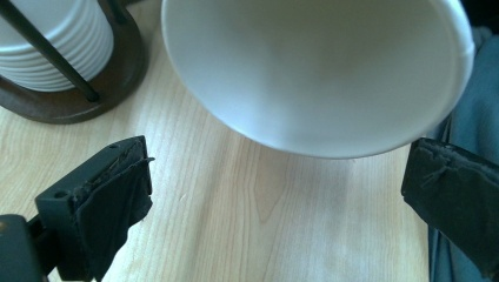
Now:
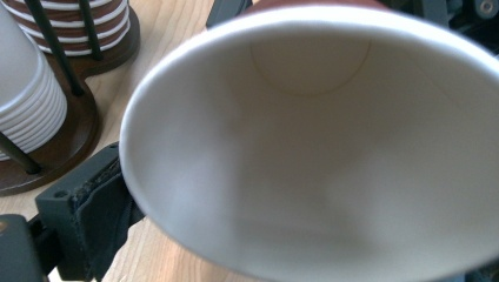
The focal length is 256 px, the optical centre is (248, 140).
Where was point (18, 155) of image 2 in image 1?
[78, 80]
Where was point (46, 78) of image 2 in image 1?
[89, 2]
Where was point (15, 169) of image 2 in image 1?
[79, 97]
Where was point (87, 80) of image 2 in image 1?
[128, 7]
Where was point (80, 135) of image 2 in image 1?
[129, 64]
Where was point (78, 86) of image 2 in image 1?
[120, 13]
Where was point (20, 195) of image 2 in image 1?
[86, 122]
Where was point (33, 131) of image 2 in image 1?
[87, 58]
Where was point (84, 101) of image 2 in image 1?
[128, 29]
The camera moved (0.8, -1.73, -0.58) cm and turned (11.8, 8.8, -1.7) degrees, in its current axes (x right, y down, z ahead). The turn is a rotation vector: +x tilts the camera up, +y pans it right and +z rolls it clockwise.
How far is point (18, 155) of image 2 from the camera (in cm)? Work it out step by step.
Same point in image 1: (78, 80)
Lens distortion: small
Without the rotation = (78, 80) rotated by (-11.8, -8.8, 1.7) degrees = (22, 124)
Disparity in y = 124 - 155 = -31 px
Pixels from centre = 124 - 140 = -16 px
Depth = (focal length * move down - pixels from centre * move ahead) / disparity = (256 * (-1.73) - (-16) * (-0.58)) / (-31) = (-442.88 - 9.28) / (-31) = -452.16 / (-31) = 14.6 cm
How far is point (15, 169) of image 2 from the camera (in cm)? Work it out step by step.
Same point in image 1: (79, 97)
Lens distortion: small
Without the rotation = (79, 97) rotated by (-11.8, -8.8, 1.7) degrees = (20, 142)
Disparity in y = 142 - 169 = -27 px
Pixels from centre = 142 - 140 = 2 px
Depth = (focal length * move down - pixels from centre * move ahead) / disparity = (256 * (-1.73) - 2 * (-0.58)) / (-27) = (-442.88 - (-1.16)) / (-27) = -441.72 / (-27) = 16.4 cm
